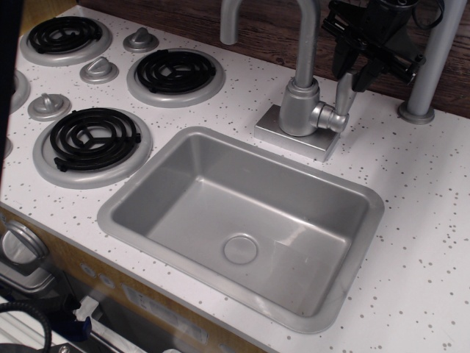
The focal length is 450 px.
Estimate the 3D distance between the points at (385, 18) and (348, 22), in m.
0.040
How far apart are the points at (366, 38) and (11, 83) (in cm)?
33.6
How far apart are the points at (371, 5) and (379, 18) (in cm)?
1.3
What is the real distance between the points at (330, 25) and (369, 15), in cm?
5.2
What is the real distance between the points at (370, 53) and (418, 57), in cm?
4.4
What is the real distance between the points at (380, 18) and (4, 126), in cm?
33.1
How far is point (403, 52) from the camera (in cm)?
39.6
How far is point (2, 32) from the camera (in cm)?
13.1
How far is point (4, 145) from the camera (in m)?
0.150
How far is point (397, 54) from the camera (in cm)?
39.6
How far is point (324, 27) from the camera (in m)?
0.439
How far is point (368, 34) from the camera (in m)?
0.401
